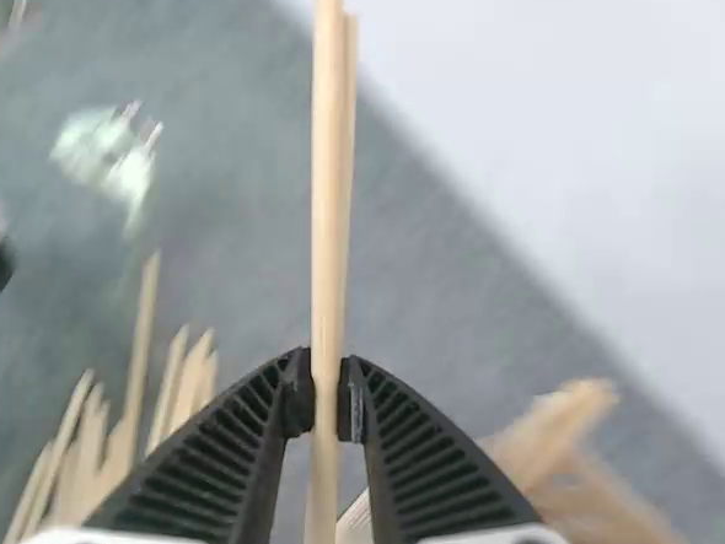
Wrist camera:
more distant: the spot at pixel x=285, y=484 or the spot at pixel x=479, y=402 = the spot at pixel x=479, y=402
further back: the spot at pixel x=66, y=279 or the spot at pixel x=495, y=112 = the spot at pixel x=495, y=112
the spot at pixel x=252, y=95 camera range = 46.0 cm
